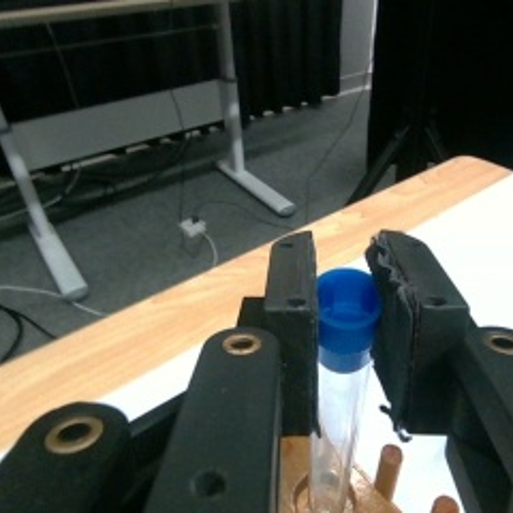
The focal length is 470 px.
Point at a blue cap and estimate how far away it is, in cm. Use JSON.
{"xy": [347, 291], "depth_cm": 9.1}
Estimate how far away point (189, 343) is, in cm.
37.5
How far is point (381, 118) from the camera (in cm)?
152.6
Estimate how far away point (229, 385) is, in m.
0.062
